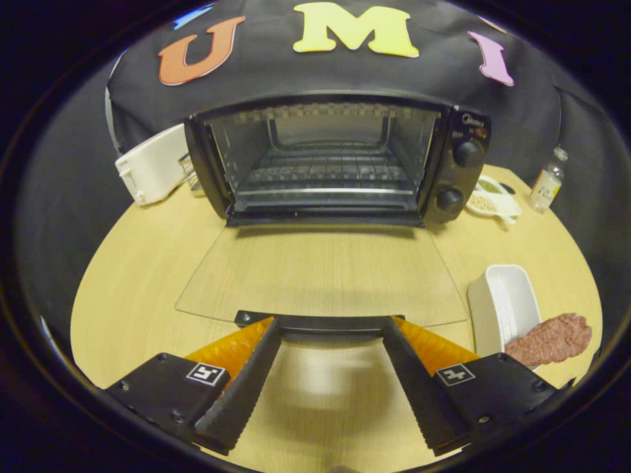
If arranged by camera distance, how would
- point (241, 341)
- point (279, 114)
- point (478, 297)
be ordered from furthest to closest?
point (279, 114), point (478, 297), point (241, 341)

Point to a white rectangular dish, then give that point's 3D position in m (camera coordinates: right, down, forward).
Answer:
(503, 305), at (0.214, 0.092, 0.155)

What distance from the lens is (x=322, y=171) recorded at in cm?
31.8

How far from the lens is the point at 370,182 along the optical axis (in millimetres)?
288

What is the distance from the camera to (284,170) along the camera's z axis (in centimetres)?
32.4

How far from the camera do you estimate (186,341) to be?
17.0cm

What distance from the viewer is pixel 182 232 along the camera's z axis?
310 millimetres

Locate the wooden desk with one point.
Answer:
[125, 290]

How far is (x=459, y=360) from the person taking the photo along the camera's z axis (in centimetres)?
6.9

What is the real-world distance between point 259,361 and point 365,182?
0.905 feet

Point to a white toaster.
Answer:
(151,165)

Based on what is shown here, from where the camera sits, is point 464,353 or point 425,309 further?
point 425,309

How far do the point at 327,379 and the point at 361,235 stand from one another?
0.200 metres

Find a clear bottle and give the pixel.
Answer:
(547, 180)

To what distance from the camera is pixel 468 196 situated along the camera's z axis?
8.24 inches

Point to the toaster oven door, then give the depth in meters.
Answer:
(323, 269), 0.235 meters

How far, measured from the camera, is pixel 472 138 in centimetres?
15.0

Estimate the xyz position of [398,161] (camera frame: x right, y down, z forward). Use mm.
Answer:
(134, -142, 310)

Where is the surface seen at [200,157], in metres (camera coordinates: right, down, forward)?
(-0.139, -0.108, 0.209)

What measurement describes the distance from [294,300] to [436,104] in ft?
0.886

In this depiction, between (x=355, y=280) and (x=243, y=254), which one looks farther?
(x=243, y=254)

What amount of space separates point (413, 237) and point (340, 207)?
0.355ft
